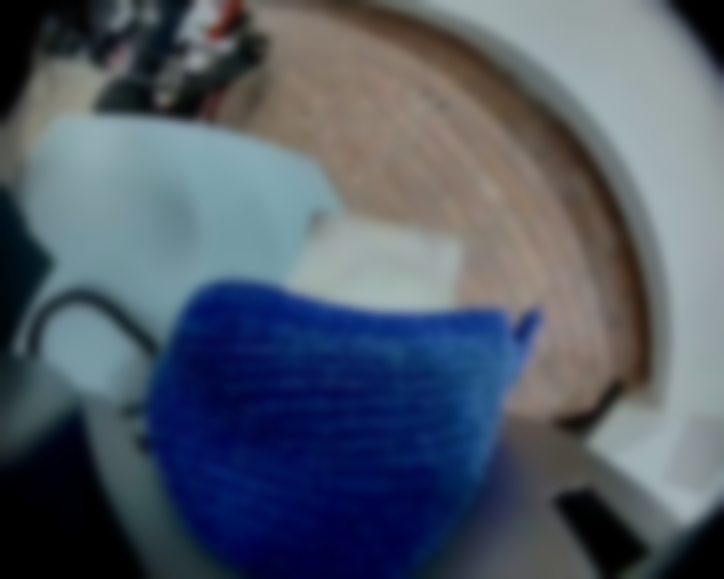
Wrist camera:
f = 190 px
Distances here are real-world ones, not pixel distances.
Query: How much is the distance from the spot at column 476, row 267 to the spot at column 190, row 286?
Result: 23.3 in
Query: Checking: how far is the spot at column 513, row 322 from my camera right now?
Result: 16.5 in
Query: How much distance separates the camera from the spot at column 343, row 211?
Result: 23.1 in
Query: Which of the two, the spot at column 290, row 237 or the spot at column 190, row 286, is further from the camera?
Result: the spot at column 290, row 237
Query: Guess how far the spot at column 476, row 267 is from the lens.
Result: 17.6 in
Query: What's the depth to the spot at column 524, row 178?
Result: 13.0 in
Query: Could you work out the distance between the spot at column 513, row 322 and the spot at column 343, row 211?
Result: 24.1 in
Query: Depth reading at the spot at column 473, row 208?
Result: 16.5 in
